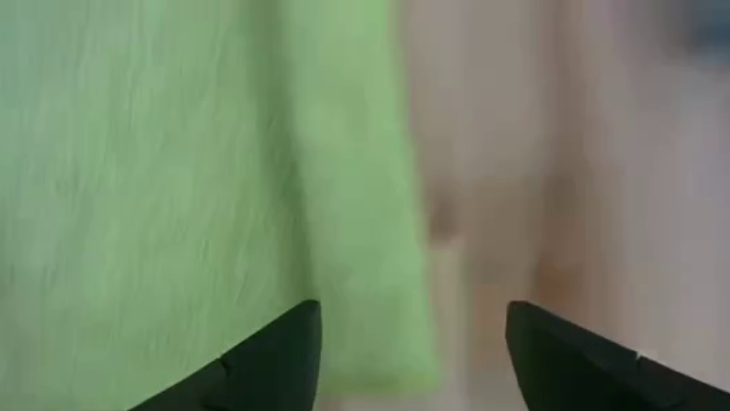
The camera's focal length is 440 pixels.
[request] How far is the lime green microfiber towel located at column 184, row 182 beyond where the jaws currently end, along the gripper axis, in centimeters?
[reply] 7.6 cm
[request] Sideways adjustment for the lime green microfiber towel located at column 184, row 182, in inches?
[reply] Left 3.6 in
